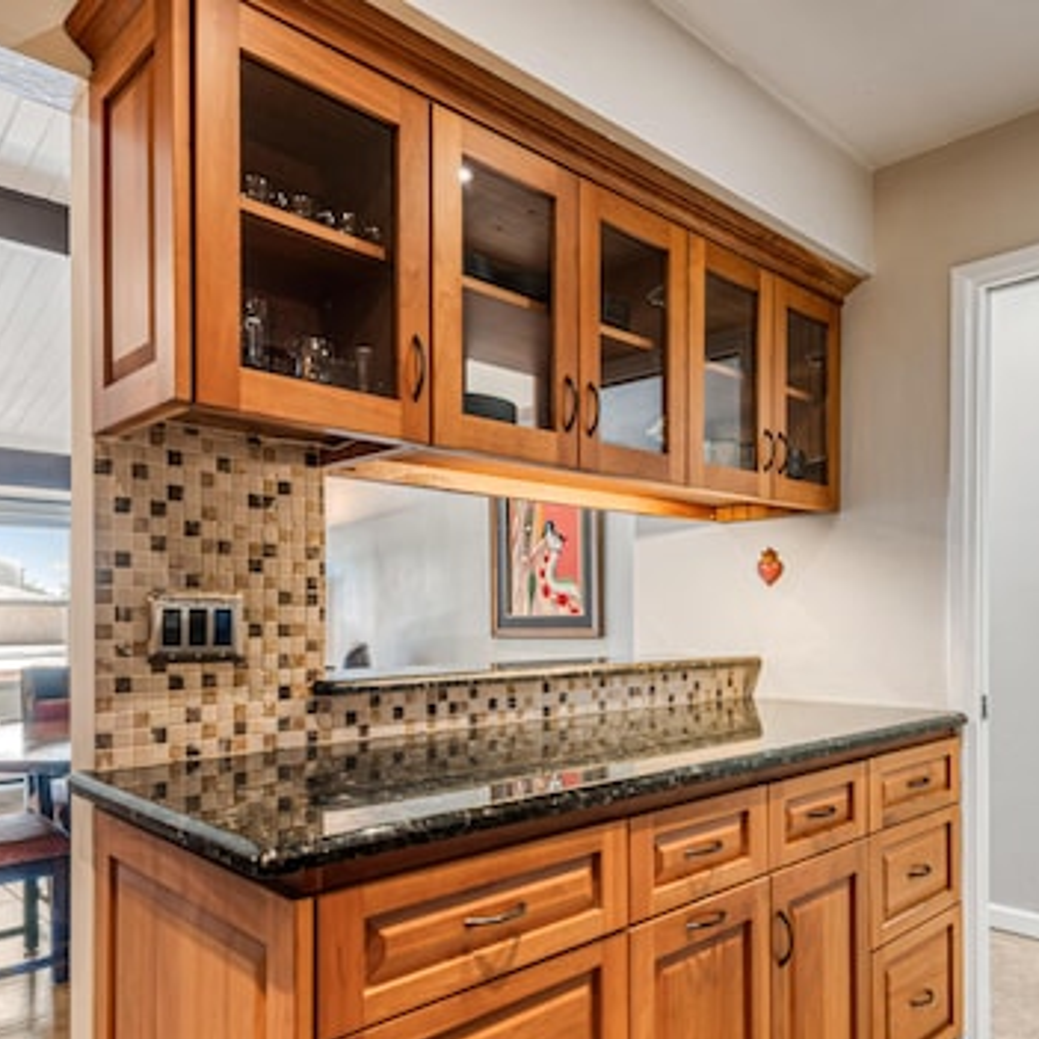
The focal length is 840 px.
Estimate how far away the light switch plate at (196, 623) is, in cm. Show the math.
Opposite edges: (150, 626), (243, 626)
True size ≈ 16.6 cm
Apparent size = 243 − 150 = 93 px
Distance = focal length × true size / apparent size = 840 × 16.6 / 93 = 149.9 cm
